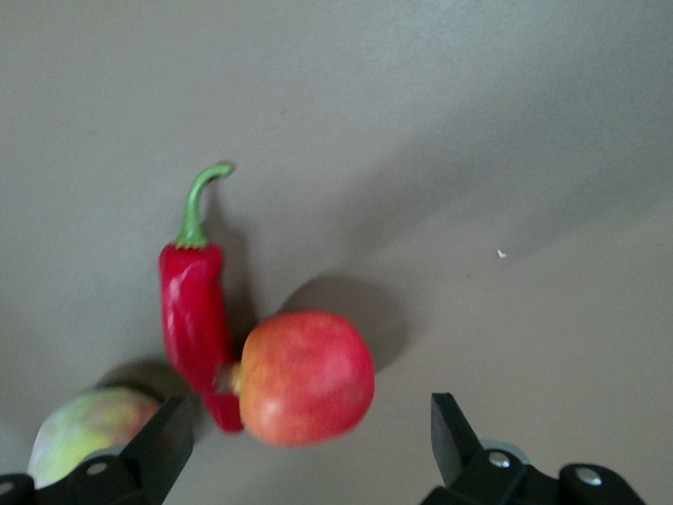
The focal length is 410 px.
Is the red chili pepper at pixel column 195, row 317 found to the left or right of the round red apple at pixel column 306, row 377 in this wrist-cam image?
left
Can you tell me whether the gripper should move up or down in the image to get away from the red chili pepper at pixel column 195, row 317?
down
